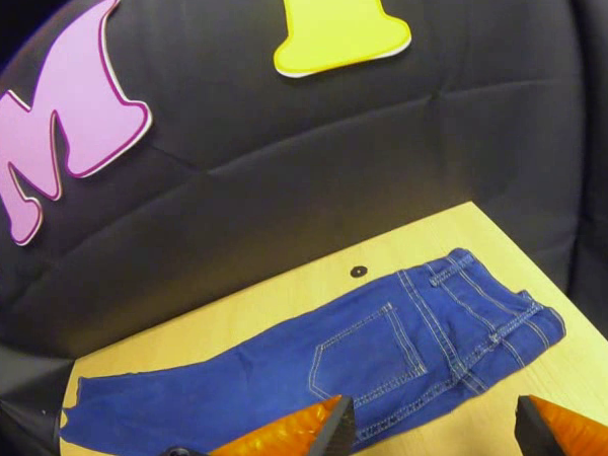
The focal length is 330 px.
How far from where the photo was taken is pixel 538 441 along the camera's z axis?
6.7 centimetres

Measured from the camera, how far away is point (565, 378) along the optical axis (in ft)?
0.572

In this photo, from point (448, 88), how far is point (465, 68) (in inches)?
1.53

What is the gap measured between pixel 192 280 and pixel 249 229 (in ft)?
0.423

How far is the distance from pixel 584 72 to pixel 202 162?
21.98 inches

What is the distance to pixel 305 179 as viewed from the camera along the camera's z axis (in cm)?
38.0

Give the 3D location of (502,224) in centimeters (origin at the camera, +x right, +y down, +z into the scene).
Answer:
(32.0, -1.3, 45.9)

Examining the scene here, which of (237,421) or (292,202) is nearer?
(237,421)

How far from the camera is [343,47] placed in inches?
11.51

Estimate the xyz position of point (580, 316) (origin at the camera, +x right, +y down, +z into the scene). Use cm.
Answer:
(25.7, 9.5, 21.4)

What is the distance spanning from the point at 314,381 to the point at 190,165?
0.943ft

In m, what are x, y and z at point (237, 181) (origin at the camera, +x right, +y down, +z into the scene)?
(-0.079, -0.060, 0.370)

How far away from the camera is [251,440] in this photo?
0.096 metres

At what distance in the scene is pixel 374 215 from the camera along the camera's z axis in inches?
16.82

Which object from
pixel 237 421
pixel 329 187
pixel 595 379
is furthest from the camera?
pixel 329 187

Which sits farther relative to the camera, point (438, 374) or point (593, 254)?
point (593, 254)

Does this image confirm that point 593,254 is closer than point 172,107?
No

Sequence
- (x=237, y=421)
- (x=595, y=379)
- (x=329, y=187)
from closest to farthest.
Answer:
1. (x=595, y=379)
2. (x=237, y=421)
3. (x=329, y=187)

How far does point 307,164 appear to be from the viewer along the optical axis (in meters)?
0.369

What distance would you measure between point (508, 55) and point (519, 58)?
0.020 m

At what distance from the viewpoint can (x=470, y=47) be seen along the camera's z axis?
298 millimetres

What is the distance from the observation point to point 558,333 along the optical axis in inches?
7.86

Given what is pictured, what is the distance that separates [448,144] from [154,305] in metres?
0.499
